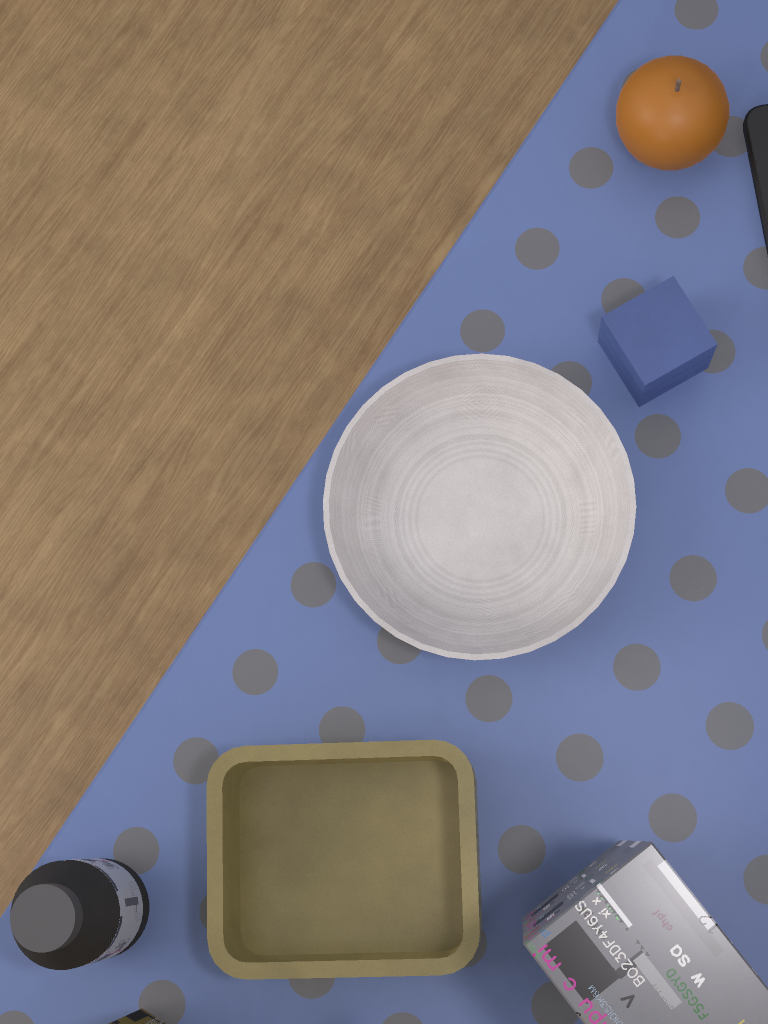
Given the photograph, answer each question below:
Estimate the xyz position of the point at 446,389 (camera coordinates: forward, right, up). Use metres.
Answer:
(0.840, 0.033, 0.064)

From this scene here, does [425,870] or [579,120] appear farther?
[579,120]

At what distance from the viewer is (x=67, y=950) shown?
29.08 inches

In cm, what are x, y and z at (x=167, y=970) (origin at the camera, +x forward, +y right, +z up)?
(81.8, -11.0, -23.3)

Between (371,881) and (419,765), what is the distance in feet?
0.207

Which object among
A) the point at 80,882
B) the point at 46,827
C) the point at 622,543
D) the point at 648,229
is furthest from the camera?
the point at 46,827

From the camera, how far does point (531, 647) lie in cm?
79.3

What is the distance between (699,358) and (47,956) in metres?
0.433

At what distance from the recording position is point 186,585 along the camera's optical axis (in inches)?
69.25

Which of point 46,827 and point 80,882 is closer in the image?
point 80,882

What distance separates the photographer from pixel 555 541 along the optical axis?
840 mm

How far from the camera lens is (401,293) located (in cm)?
180.5

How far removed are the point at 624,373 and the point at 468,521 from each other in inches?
4.44

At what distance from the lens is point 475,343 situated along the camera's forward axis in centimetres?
87.0

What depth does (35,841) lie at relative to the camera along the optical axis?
1.717 meters

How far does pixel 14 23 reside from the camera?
6.270ft

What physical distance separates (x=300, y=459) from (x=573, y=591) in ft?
3.220
